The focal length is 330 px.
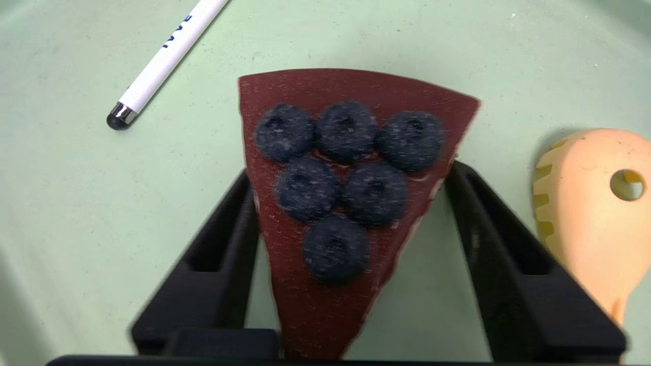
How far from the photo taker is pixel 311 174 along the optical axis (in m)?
0.078

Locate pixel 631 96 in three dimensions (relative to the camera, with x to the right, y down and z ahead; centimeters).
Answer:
(12.4, -3.6, 13.4)

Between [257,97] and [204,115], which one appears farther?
[204,115]

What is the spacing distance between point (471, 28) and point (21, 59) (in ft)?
0.714

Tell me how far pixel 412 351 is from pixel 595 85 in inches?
5.15

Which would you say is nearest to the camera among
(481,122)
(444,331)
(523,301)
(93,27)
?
(523,301)

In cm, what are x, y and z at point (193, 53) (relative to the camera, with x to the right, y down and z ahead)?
(-6.4, -6.3, 15.6)

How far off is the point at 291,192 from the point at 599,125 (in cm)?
13.1

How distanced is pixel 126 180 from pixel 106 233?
2.3cm

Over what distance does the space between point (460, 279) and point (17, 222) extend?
0.179 meters

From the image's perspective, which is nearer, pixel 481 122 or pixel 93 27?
pixel 481 122

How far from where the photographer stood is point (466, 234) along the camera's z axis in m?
0.103

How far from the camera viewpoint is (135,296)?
123mm

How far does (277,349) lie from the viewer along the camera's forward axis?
61mm

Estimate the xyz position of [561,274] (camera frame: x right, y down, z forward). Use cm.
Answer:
(5.5, 2.1, 7.7)

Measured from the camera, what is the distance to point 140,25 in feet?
0.536

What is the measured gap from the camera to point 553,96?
0.136 meters

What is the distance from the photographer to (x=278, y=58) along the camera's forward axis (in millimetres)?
151

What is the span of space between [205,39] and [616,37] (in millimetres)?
184

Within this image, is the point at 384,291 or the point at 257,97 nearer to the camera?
the point at 257,97

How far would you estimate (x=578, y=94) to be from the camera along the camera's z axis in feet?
0.445

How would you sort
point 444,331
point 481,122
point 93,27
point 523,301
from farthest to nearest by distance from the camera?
point 93,27, point 481,122, point 444,331, point 523,301

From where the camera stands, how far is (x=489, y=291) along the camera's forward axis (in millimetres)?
87
